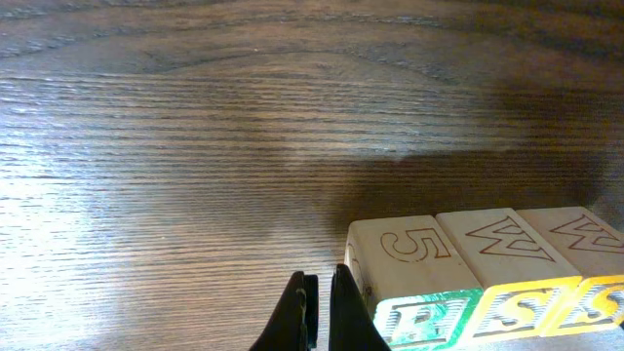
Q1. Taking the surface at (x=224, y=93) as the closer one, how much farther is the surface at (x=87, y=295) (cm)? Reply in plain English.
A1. The surface at (x=87, y=295) is more remote from the camera than the surface at (x=224, y=93) by 2.9cm.

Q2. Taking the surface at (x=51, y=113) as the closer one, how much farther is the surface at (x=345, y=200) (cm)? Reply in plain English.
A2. The surface at (x=345, y=200) is more remote from the camera than the surface at (x=51, y=113) by 2.7cm.

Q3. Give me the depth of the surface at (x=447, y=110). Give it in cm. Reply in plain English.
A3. The distance from the camera to the surface at (x=447, y=110) is 8.9cm.

